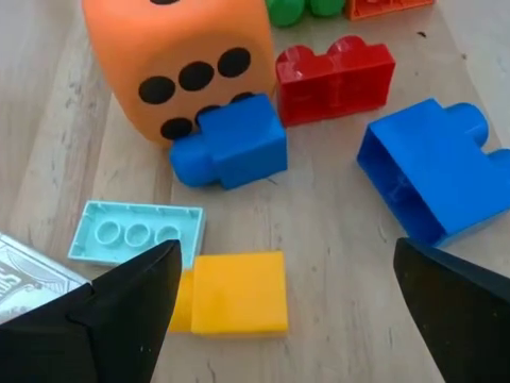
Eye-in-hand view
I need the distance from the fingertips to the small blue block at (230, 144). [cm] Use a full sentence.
The separation between the fingertips and the small blue block at (230, 144) measures 8 cm.
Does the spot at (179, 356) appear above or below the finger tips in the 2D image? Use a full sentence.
In the 2D image, the spot at (179, 356) is below the finger tips.
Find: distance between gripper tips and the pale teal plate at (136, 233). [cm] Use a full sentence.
The pale teal plate sits 9 cm from the gripper's fingertips.
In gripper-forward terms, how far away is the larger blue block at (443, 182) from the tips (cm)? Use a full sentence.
The approach depth from the fingertips to the larger blue block at (443, 182) is about 5 cm.
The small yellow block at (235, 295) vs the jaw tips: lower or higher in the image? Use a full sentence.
The small yellow block at (235, 295) is lower in the image.
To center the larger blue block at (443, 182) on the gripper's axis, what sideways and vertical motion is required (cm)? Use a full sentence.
In the plane at right angles to the fingers, the tool must move to align with the larger blue block at (443, 182) by 7 cm right and 1 cm up.
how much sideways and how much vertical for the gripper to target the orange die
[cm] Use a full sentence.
The end effector points straight at the orange die after shifting 4 cm left and 6 cm up.
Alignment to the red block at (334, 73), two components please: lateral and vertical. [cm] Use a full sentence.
In the plane at right angles to the fingers, the tool must move to align with the red block at (334, 73) by 3 cm right and 5 cm up.
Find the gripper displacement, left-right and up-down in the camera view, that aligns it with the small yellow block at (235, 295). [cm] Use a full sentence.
The alignment correction needed for the small yellow block at (235, 295) in the tool frame is 2 cm left and 3 cm down.
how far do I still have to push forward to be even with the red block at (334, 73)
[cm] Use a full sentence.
Only counting the approach direction, the red block at (334, 73) is forward of the fingertip plane by 10 cm.
